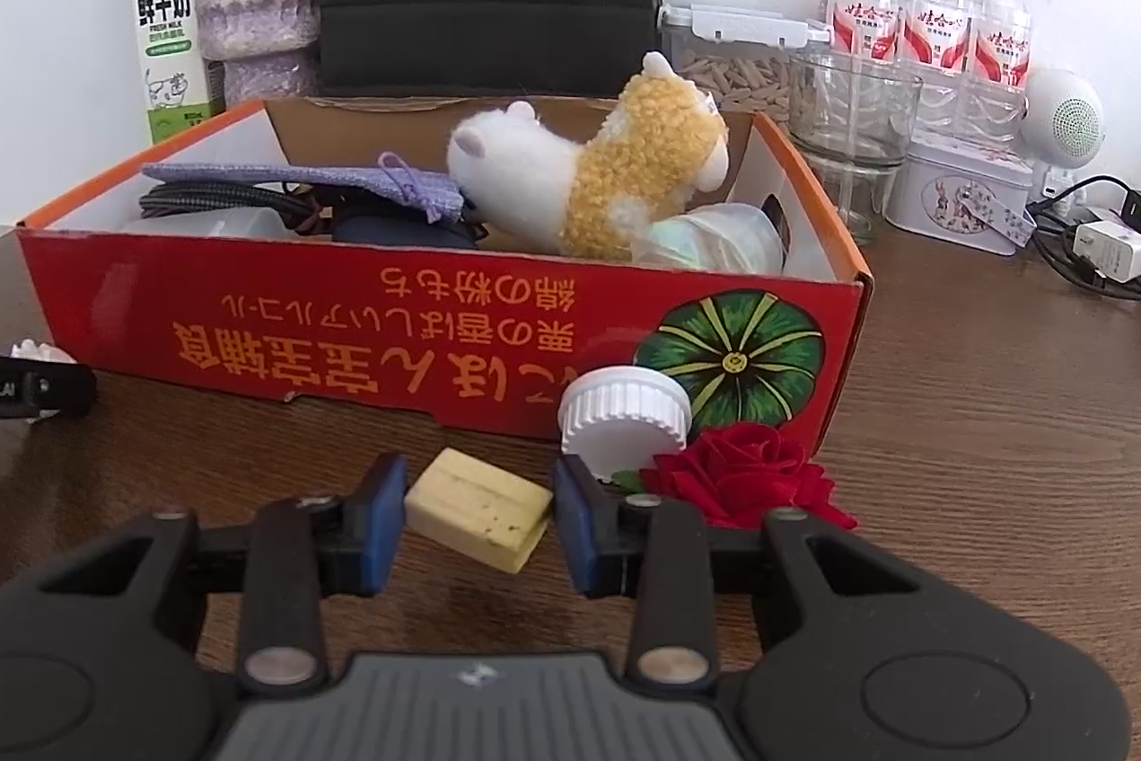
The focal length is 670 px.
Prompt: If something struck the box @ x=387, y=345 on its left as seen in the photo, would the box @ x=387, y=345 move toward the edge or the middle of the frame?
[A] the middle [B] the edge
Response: [A]

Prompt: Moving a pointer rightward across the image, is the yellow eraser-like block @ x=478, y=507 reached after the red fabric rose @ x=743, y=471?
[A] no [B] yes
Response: [A]

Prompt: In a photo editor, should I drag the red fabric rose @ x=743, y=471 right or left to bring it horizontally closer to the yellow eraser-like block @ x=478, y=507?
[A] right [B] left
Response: [B]

